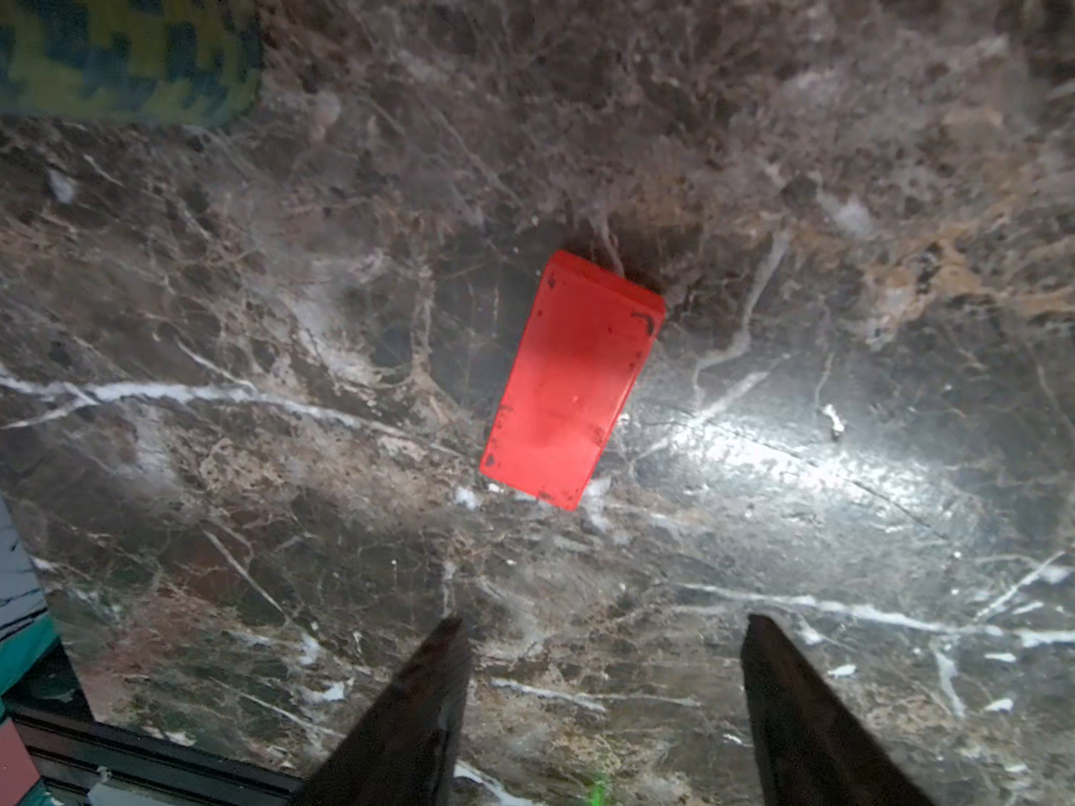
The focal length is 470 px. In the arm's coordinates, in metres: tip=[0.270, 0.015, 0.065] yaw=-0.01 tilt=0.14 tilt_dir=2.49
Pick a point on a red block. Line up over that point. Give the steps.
Red block: pixel (594, 322)
Spot straight below the gripper: (622, 483)
Gap right in the picture ≈ -0.007 m
Gap up in the picture ≈ 0.053 m
Picture right, in the arm's axes = (cos(yaw), sin(yaw)) = (cos(-0.01), sin(-0.01)) = (1.000, -0.010)
Picture up, in the arm's axes = (-sin(yaw), cos(yaw)) = (0.010, 1.000)
Move = gap right × picture right + gap up × picture up = -0.007 × (1.000, -0.010) + 0.053 × (0.010, 1.000) = (-0.006, 0.053) m
New position = tip + move = (0.270, 0.015) + (-0.006, 0.053) = (0.264, 0.068) m
Distance to move = √((-0.006)² + 0.053²) = 0.053 m
Lined up already (within 0.02 m)? 0.053 ≥ 0.02, so no
